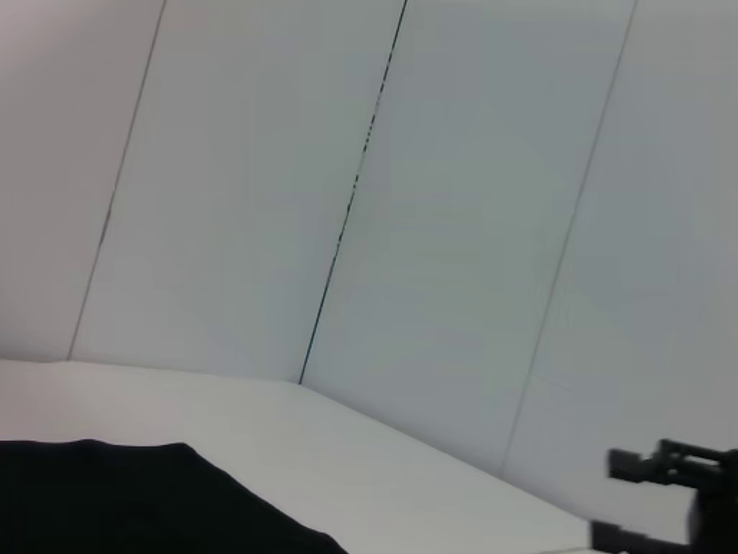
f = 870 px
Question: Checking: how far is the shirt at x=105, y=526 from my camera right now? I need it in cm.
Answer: 61.5

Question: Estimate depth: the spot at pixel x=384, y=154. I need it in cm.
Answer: 129.7

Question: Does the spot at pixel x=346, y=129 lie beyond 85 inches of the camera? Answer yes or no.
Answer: no

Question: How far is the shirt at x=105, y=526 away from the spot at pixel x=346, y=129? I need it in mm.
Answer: 795

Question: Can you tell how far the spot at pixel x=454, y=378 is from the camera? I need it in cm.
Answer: 117.0

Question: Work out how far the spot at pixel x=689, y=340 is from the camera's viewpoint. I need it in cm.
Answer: 98.2

